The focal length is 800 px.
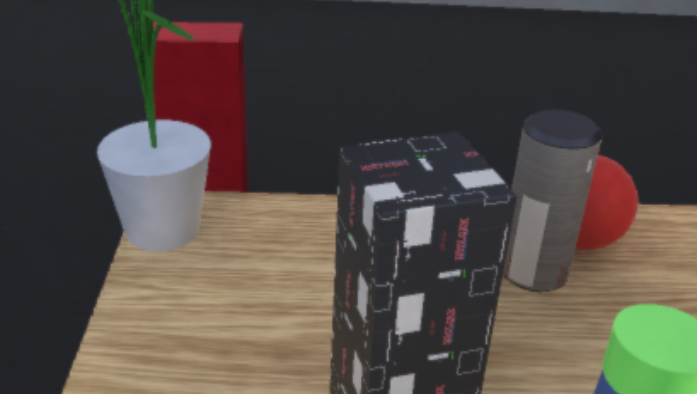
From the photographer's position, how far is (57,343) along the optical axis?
5.850 ft

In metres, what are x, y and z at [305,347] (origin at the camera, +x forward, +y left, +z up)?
(0.570, 0.031, -0.106)

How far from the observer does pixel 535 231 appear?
0.601 meters

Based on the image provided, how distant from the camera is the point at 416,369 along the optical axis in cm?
42.1

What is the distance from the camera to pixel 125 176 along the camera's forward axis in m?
0.601

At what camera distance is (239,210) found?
709 mm

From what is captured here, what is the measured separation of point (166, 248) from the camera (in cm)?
65.3

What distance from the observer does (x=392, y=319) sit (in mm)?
397

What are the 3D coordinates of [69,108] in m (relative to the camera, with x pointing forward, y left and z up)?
(2.749, 0.989, 0.313)

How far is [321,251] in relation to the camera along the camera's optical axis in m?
0.664

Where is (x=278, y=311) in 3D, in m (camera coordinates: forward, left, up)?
(0.600, 0.053, -0.086)

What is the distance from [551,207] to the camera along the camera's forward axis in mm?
587
